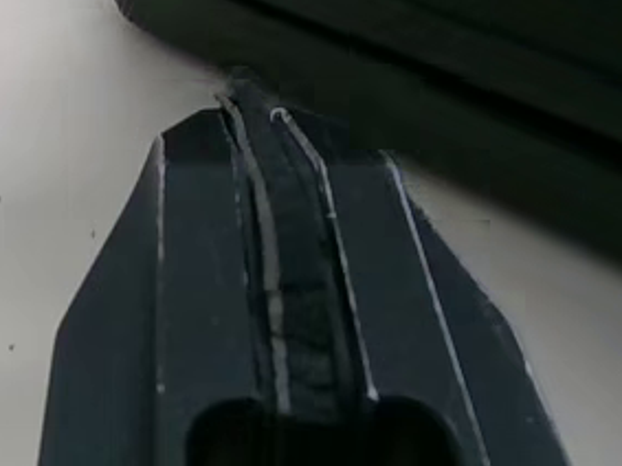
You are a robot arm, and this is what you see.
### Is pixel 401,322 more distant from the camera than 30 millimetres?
Yes.

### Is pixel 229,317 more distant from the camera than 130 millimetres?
No.

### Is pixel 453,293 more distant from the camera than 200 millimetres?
No.

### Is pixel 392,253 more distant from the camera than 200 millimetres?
No.

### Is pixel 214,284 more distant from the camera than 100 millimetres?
No.

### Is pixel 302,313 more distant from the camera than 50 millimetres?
Yes.

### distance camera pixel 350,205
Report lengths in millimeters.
69 millimetres.

